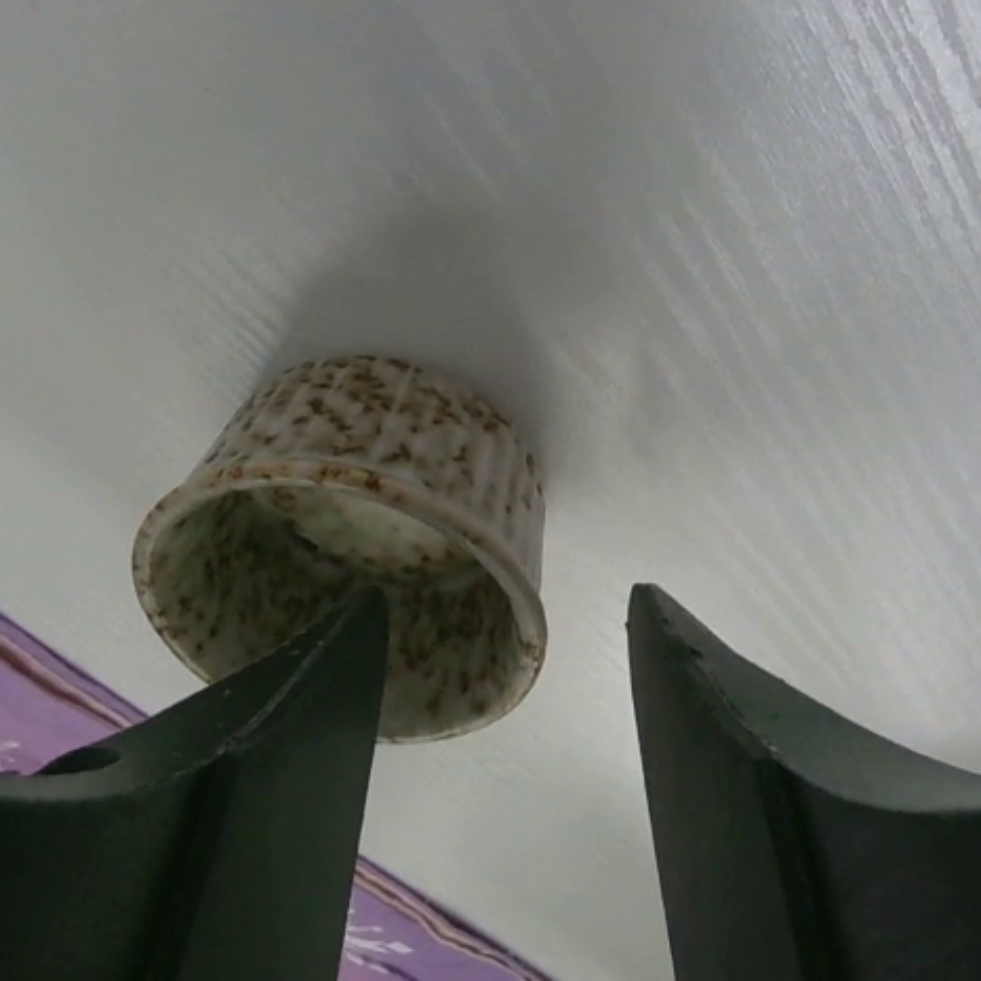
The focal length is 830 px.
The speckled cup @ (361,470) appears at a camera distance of thirteen centimetres.
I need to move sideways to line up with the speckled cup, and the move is two centimetres to the left.
